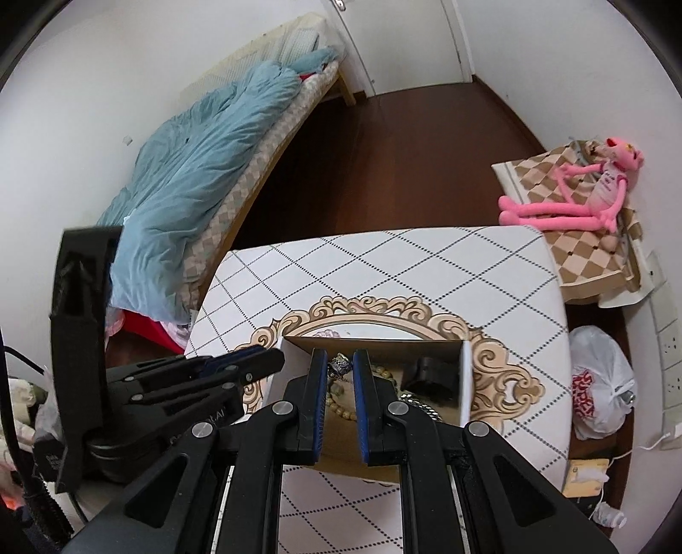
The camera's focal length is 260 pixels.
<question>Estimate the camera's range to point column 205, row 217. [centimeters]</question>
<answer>59.5 cm</answer>
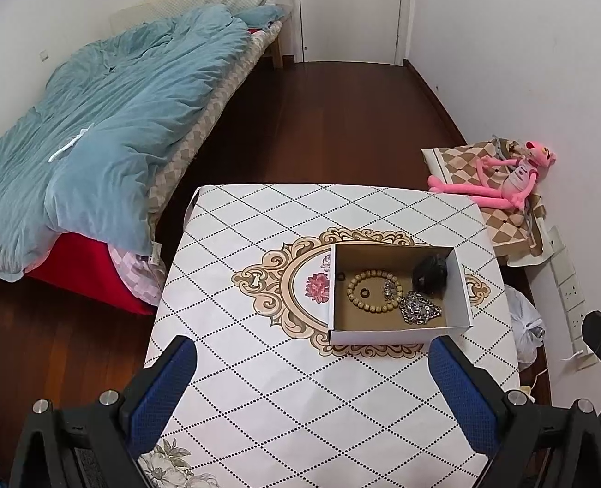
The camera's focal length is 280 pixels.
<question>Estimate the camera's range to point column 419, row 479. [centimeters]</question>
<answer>24.4 cm</answer>
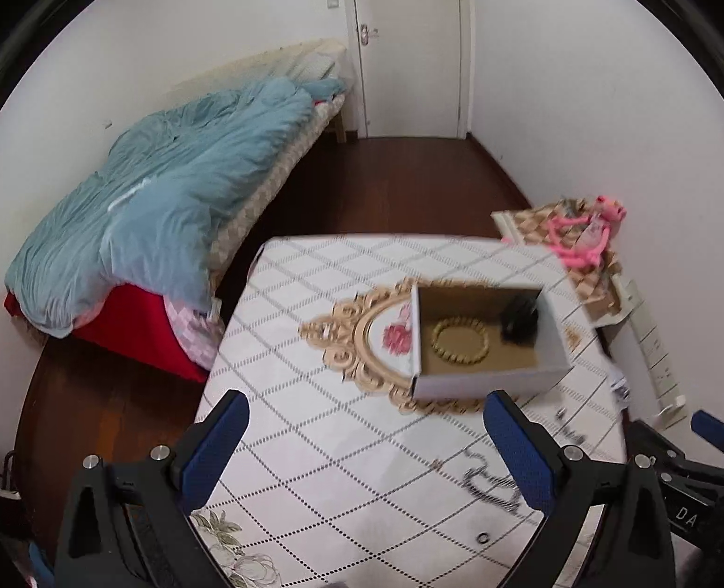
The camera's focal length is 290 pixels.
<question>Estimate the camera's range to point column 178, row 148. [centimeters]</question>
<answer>95.8 cm</answer>
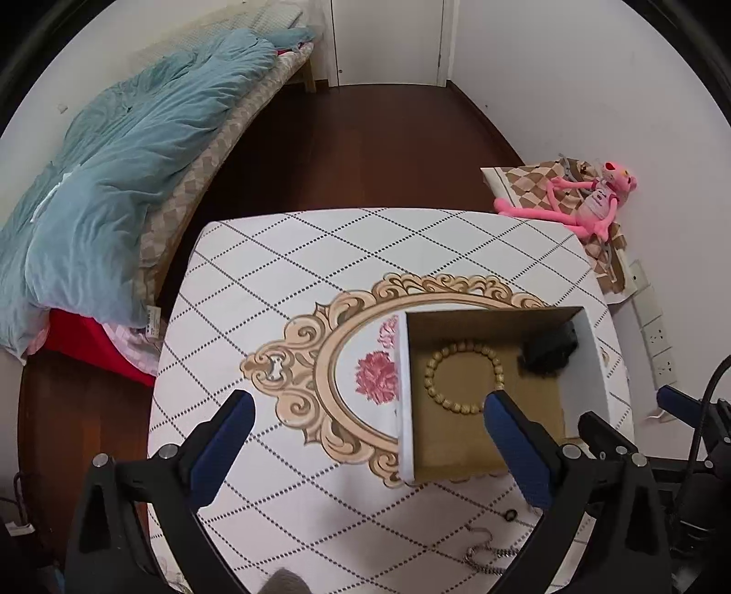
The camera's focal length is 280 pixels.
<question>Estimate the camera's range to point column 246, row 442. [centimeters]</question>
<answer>22.4 cm</answer>
